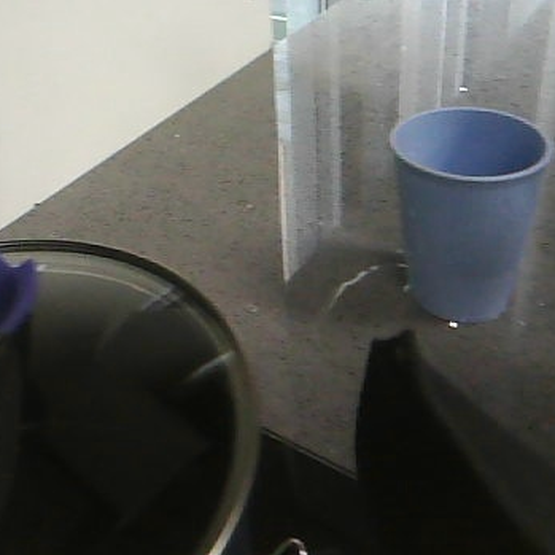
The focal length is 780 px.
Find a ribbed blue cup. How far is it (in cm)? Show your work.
Position in the image: (469, 161)
Endpoints: (466, 108), (494, 316)
Size in the image = sqrt((494 - 466)**2 + (316 - 108)**2) = 210 px
Actual size ~ 12.0 cm
Distance from the camera = focal length * actual size / size in the image = 780 * 12.0 / 210 = 44.6 cm
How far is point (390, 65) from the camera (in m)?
0.755
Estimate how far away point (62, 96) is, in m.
0.608
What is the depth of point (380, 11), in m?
0.880
